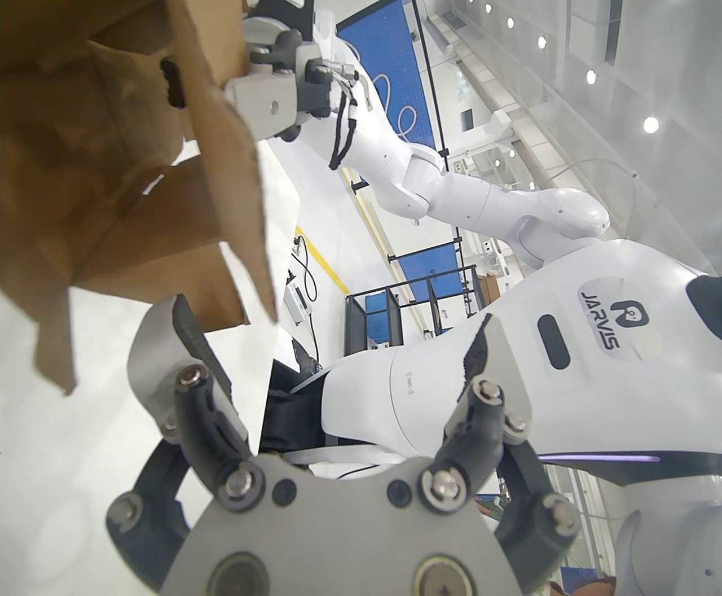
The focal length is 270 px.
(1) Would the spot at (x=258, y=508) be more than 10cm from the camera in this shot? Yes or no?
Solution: no
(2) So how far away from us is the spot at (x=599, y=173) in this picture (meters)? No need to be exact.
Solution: approx. 3.61m
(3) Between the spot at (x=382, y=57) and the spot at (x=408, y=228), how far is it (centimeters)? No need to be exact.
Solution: approx. 199cm
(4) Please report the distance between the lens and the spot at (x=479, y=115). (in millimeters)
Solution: approx. 4912mm
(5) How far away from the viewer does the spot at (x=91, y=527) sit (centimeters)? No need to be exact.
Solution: approx. 19cm
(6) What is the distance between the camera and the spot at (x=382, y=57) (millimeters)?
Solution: approx. 2275mm
